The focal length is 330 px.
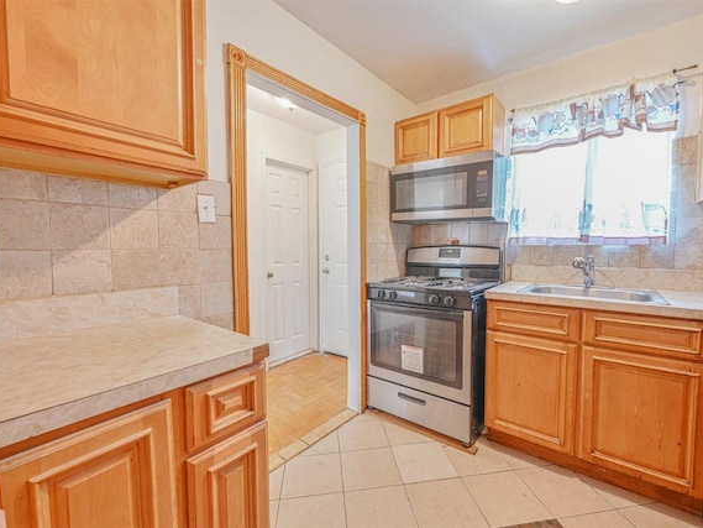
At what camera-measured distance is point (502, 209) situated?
2165 millimetres

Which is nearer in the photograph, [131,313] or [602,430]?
[131,313]

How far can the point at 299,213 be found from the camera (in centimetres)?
339

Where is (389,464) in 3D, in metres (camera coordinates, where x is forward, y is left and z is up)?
(1.76, -0.21, -1.08)

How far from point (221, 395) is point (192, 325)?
0.39 meters

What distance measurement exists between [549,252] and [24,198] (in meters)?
2.56

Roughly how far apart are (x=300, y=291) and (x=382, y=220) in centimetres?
139

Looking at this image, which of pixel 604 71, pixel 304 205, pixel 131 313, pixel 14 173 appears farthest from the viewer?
pixel 304 205

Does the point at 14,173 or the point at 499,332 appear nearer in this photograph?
the point at 14,173

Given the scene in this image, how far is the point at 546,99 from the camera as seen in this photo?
214 cm

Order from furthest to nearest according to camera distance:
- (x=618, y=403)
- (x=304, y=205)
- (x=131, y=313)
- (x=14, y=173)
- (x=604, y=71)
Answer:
(x=304, y=205) > (x=604, y=71) > (x=618, y=403) > (x=131, y=313) > (x=14, y=173)

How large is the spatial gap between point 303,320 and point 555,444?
2430 millimetres

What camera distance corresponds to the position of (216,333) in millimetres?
1083

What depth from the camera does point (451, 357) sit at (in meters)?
1.89

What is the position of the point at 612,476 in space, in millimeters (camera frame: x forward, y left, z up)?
(1538, -1281, -1041)

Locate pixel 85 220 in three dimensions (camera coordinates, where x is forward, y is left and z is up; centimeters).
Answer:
(115, 89, 15)

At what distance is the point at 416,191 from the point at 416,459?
1704 mm

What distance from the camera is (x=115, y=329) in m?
1.13

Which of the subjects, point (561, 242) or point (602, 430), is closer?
point (602, 430)

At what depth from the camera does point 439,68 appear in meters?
2.21

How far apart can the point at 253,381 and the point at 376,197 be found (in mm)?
1702

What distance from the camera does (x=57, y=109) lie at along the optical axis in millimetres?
851

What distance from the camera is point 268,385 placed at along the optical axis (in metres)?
2.76
